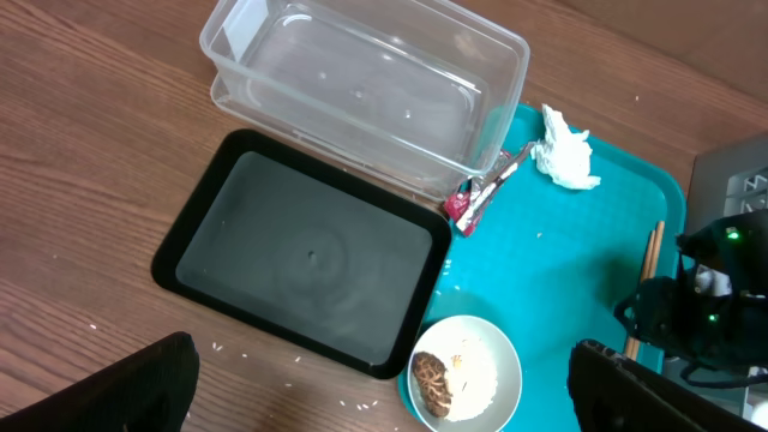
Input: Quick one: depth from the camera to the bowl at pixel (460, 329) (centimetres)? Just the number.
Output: 43.6
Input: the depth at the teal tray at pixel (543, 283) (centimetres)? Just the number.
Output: 47.7
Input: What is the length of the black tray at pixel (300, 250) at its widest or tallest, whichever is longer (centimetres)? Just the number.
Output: 28.4
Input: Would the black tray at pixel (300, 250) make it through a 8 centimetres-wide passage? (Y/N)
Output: N
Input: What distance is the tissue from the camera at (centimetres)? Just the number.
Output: 48.6
